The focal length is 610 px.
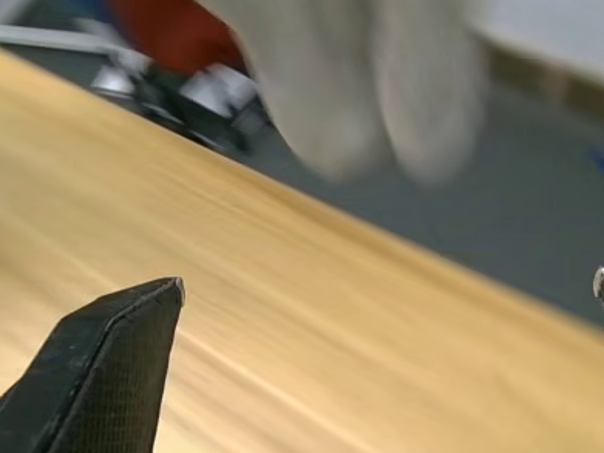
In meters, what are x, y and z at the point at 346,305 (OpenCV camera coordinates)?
(0.021, 0.036, 0.276)

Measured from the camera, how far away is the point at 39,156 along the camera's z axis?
1.196 ft

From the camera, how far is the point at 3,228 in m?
0.339

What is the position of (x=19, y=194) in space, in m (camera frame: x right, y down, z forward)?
(-0.158, -0.018, 0.351)

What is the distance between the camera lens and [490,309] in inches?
10.25

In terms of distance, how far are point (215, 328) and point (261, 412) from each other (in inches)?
1.83

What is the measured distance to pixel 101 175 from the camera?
1.141ft

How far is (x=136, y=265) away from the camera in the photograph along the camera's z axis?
311 millimetres

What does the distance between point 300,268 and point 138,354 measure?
8.17 inches

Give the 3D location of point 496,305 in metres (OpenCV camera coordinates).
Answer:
(0.086, 0.035, 0.261)

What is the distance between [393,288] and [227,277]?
80mm

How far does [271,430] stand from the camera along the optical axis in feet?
0.837

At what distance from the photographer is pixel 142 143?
1.165 ft

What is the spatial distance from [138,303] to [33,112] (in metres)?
0.343

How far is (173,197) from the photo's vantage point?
330 millimetres

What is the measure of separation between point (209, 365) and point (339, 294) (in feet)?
0.219

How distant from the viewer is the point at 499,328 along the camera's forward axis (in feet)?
0.839
